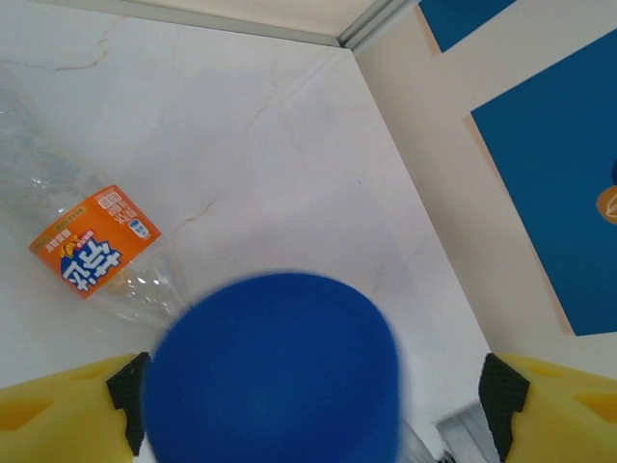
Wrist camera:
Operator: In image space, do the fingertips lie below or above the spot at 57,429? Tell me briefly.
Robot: The fingertips appear above the spot at 57,429 in the image.
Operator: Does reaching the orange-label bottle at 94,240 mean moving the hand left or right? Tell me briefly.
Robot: Confirmed: left.
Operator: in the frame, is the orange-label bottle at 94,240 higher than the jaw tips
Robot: Yes.
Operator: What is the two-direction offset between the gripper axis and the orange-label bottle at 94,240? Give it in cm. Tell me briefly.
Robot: You'd move 14.0 cm to the left and 3.8 cm down.
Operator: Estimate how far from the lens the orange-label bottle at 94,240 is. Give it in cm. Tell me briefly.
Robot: I'd estimate 24.2 cm.
